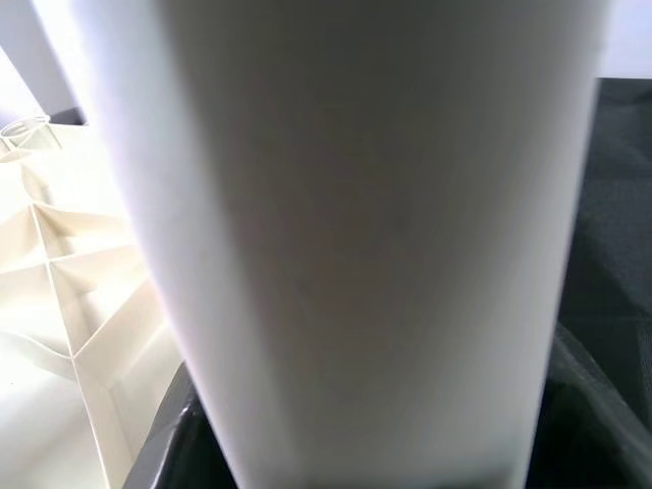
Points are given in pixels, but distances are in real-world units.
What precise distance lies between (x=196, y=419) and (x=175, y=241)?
0.028m

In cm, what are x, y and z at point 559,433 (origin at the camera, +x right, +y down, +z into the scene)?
(3.6, 3.0, 6.3)

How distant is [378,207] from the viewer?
0.047m

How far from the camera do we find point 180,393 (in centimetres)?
6.5

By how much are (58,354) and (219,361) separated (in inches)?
6.83

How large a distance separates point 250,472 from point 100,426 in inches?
5.39

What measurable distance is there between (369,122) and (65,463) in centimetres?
17.8

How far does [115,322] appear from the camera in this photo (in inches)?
8.31

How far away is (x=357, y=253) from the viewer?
0.049 metres

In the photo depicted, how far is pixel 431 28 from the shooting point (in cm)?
4.1

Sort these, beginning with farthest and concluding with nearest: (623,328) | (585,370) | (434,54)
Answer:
(623,328), (585,370), (434,54)

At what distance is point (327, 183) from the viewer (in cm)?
4.5

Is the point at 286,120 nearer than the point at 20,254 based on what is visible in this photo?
Yes

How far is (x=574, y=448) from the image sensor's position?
0.061 metres

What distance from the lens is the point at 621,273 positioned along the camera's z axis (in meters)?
0.232

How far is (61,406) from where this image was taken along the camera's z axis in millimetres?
174

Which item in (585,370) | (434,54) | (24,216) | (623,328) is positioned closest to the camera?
(434,54)

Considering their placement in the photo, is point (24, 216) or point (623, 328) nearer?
point (623, 328)

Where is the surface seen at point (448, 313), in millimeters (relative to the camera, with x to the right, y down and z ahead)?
(16, 9, 53)

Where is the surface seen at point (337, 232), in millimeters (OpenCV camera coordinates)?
(1, -1, 48)

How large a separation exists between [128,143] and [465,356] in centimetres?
5.0

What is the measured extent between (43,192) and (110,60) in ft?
1.178
